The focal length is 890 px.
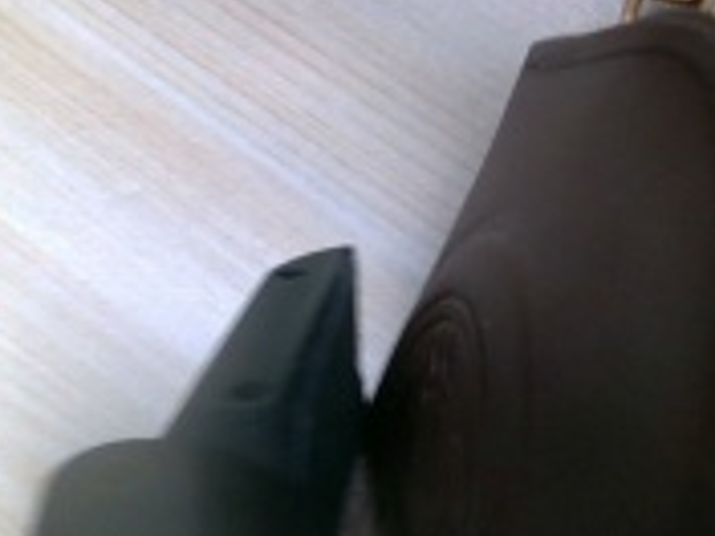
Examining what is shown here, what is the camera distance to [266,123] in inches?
5.04

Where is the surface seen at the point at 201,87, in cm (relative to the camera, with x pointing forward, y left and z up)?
(13.1, 2.2, 2.6)

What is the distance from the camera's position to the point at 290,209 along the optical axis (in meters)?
0.129

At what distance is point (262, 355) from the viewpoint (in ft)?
0.274

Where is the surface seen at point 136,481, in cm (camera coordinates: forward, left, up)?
(7.0, 1.6, -1.6)

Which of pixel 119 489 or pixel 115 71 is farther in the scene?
pixel 115 71

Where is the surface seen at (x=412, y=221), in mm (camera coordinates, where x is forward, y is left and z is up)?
(122, -8, 6)

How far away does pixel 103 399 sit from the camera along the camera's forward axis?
0.490 feet

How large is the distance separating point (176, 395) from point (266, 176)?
0.039 metres

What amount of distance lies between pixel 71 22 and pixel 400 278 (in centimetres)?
6.3

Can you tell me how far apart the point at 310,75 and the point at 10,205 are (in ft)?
0.188

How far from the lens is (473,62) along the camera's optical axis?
114 millimetres

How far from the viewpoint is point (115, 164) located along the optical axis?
0.140 metres

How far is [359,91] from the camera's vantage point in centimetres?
12.1

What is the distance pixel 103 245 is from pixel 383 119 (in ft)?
0.168

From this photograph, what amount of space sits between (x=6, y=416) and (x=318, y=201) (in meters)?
0.071

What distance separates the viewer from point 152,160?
0.137 meters

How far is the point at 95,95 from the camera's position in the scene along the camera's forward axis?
0.139 meters

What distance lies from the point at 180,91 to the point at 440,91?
4.0 centimetres
